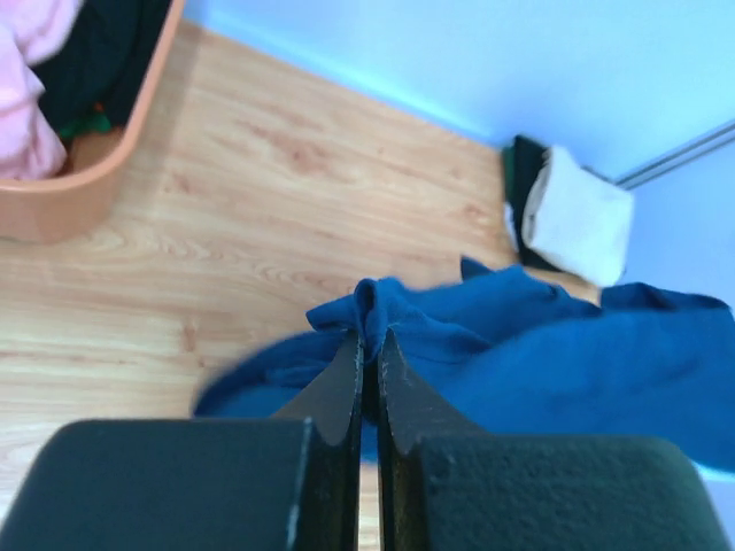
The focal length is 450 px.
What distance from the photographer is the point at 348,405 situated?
3.33 inches

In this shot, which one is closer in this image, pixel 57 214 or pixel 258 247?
pixel 57 214

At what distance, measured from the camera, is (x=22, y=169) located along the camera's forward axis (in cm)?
37.8

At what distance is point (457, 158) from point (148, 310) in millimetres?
548

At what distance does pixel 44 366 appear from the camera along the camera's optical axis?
406mm

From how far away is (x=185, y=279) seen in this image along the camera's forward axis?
492 mm

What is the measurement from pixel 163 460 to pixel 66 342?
18.89 inches

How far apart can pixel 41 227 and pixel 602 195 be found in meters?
0.82

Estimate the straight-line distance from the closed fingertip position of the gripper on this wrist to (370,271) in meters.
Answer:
0.47

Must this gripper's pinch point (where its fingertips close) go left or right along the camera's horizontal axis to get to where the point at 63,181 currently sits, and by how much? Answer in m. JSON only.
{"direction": "left", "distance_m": 0.212}

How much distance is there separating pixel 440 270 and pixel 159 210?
393 mm

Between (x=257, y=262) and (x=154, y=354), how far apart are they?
154 millimetres

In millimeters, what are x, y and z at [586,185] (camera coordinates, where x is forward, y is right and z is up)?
(788, 374, 165)

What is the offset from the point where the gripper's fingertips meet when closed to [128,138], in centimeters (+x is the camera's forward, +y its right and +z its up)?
(18.5, -18.5, 12.6)

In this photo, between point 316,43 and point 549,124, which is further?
point 549,124

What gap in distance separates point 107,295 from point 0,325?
0.09 meters

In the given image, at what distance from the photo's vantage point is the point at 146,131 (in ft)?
1.70

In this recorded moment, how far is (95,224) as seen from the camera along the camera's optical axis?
0.45 metres

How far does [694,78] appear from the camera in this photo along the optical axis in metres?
0.71

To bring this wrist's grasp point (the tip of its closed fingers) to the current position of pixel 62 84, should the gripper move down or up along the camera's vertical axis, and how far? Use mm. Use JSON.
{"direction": "up", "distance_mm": 193}

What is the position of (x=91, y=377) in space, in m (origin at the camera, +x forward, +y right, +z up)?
(0.422, -0.270, -0.094)

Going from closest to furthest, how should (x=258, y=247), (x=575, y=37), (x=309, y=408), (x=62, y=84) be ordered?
(x=309, y=408)
(x=62, y=84)
(x=258, y=247)
(x=575, y=37)

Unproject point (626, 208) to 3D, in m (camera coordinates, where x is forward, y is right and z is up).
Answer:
(0.834, 0.472, 0.132)

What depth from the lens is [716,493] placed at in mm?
733

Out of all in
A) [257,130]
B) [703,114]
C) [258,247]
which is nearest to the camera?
[258,247]

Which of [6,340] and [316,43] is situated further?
[316,43]

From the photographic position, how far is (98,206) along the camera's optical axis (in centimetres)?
39.4
